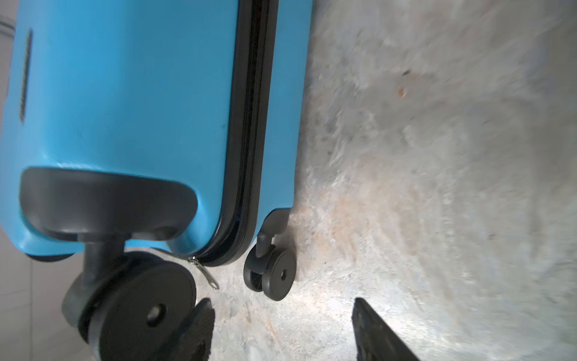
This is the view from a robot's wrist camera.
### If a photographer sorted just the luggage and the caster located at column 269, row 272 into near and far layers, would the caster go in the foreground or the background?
The background.

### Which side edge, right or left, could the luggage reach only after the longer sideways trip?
Right.

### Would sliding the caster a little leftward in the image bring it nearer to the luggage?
Yes.

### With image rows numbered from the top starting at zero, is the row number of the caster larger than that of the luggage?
Yes.

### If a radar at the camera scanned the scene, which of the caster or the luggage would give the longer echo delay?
The caster.

